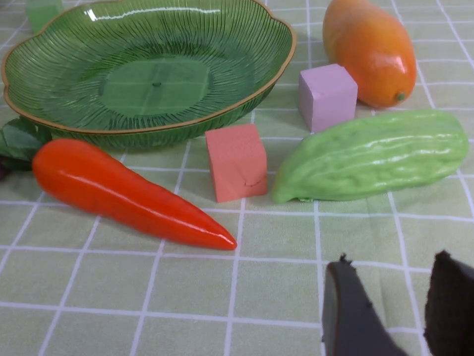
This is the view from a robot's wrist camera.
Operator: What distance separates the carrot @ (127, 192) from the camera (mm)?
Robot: Around 282 mm.
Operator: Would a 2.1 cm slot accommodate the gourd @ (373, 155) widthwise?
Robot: No
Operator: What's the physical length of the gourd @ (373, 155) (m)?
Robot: It's 0.121 m long.
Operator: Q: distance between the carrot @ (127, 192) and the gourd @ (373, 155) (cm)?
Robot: It's about 15.1 cm.
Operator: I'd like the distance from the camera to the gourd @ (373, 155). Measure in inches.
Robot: Maybe 10.6 in.
